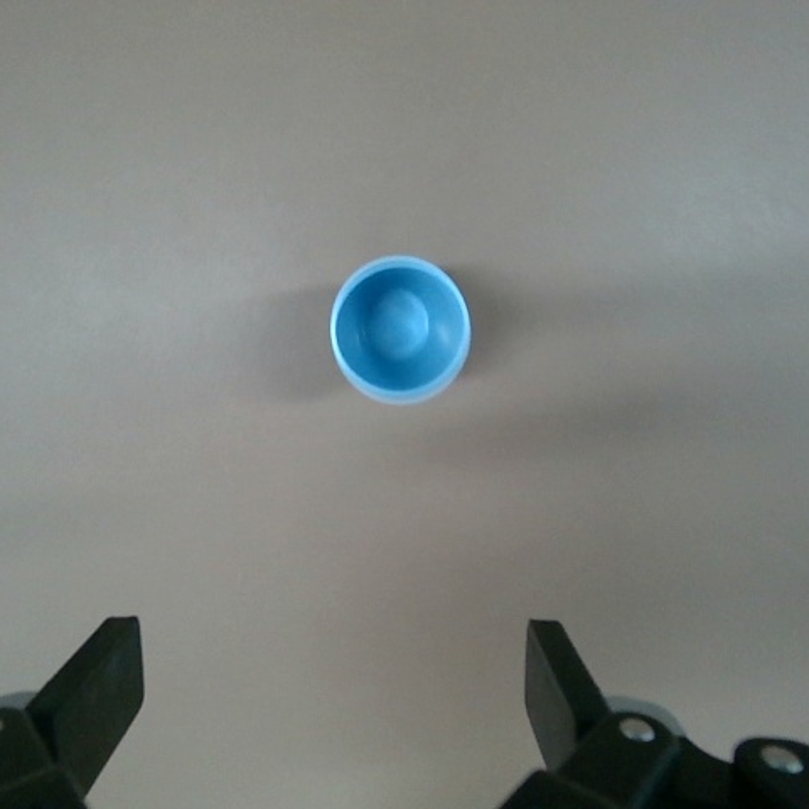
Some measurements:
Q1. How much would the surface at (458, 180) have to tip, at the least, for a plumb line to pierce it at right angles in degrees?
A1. 0 degrees

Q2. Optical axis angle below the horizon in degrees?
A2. 81 degrees

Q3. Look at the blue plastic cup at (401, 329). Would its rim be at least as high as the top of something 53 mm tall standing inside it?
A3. Yes

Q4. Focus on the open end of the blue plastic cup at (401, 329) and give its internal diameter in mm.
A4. 73 mm

